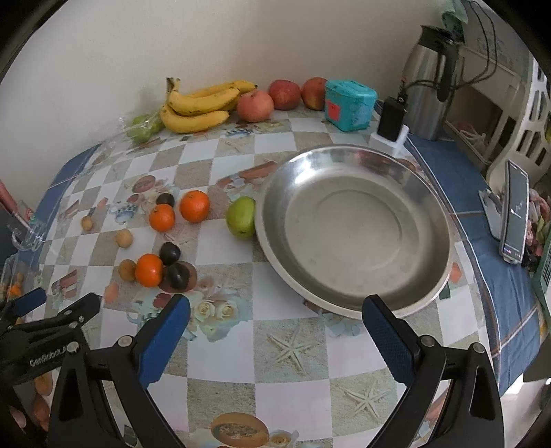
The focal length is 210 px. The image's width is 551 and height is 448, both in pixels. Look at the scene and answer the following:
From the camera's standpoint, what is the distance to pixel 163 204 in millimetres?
245

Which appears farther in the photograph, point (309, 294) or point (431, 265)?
point (431, 265)

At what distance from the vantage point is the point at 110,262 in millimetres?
233

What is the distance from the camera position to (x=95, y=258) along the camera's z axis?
238mm

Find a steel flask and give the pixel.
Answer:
(427, 86)

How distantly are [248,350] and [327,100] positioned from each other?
1.361 ft

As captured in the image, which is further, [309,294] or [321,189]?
[321,189]

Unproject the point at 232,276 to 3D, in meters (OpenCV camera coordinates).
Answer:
(-0.044, 0.042, 0.215)

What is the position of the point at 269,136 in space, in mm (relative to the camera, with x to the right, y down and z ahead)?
(-9, -177, 344)

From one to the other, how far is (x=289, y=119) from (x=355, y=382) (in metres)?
0.440

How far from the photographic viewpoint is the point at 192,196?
9.37 inches

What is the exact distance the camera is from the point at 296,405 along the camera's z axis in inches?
5.64

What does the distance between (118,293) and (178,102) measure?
379mm

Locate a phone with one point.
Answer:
[515, 214]

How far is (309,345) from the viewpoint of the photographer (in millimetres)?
173

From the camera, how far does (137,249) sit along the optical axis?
242 mm

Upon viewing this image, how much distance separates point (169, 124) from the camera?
36.9 centimetres

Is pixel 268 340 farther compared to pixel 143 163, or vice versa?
pixel 143 163

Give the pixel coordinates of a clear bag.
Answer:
(144,127)

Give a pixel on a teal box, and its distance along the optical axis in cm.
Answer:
(350, 104), 29.7 cm

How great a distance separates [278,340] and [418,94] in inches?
20.30

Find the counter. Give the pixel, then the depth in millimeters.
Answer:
[293,406], 143 millimeters

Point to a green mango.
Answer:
(240, 216)
